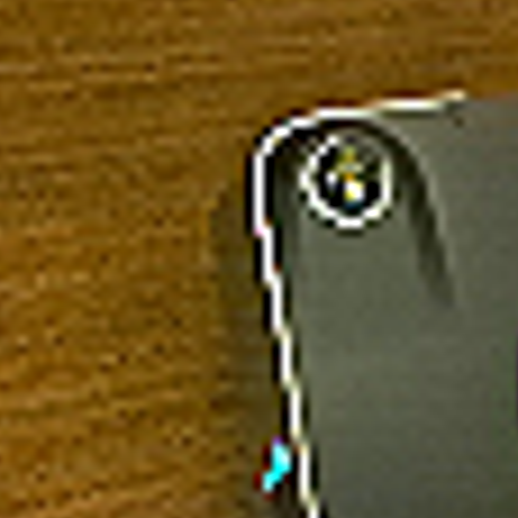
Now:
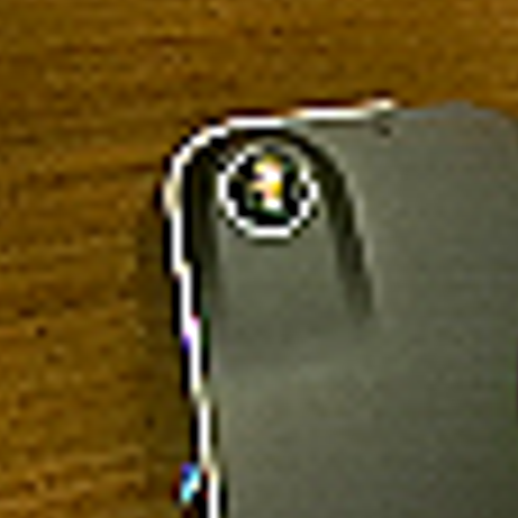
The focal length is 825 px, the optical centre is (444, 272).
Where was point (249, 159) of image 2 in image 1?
[331, 150]
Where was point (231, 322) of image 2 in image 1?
[318, 310]
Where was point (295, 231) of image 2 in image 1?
[376, 219]
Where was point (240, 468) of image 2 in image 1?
[330, 441]
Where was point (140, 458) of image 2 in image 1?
[216, 442]
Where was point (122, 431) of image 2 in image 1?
[198, 416]
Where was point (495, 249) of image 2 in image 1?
out of view
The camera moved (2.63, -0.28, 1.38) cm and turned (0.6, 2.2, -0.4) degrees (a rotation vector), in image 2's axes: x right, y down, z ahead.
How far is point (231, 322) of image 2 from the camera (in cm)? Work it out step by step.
In image 1: (318, 310)
Lens distortion: small
Corrected for the turn = (318, 310) rotated by (-0.6, -2.2, 0.4) degrees = (285, 318)
Shift in x = 285 - 231 = 54 px
Pixels from centre = 285 - 444 = -159 px
Depth = (focal length × move right - pixels from centre × move ahead) / shift = (825 × 2.63 - (-159) × 1.38) / 54 = (2169.75 - (-219.42)) / 54 = 2389.17 / 54 = 44.2 cm
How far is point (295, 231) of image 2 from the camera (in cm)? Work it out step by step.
In image 1: (376, 219)
Lens distortion: small
Corrected for the turn = (376, 219) rotated by (-0.6, -2.2, 0.4) degrees = (344, 227)
Shift in x = 344 - 295 = 49 px
Pixels from centre = 344 - 444 = -100 px
Depth = (focal length × move right - pixels from centre × move ahead) / shift = (825 × 2.63 - (-100) × 1.38) / 49 = (2169.75 - (-138)) / 49 = 2307.75 / 49 = 47.1 cm
